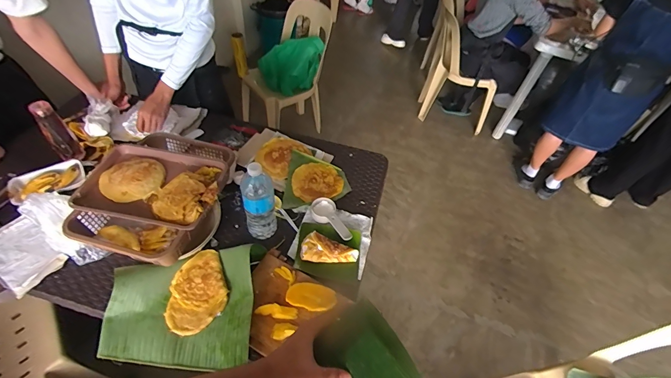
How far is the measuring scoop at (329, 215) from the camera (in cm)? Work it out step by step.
Edges: (321, 197), (345, 241)
Physical size ≈ 14.3 cm
Size in the image = sqrt((345 - 321)^2 + (241 - 197)^2) = 50 px
Focal length ≈ 330 px
Depth = focal length * physical size / size in the image = 330 * 14.3 / 50 = 94.4 cm
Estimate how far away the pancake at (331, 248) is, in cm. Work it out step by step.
Edges: (301, 244), (358, 255)
Physical size ≈ 15.8 cm
Size in the image = sqrt((358 - 301)^2 + (255 - 244)^2) = 58 px
Depth = focal length * physical size / size in the image = 330 * 15.8 / 58 = 89.9 cm
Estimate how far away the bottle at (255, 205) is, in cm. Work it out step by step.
Edges: (252, 162), (266, 239)
Physical size ≈ 19.8 cm
Size in the image = sqrt((266 - 252)^2 + (239 - 162)^2) = 78 px
Depth = focal length * physical size / size in the image = 330 * 19.8 / 78 = 83.8 cm
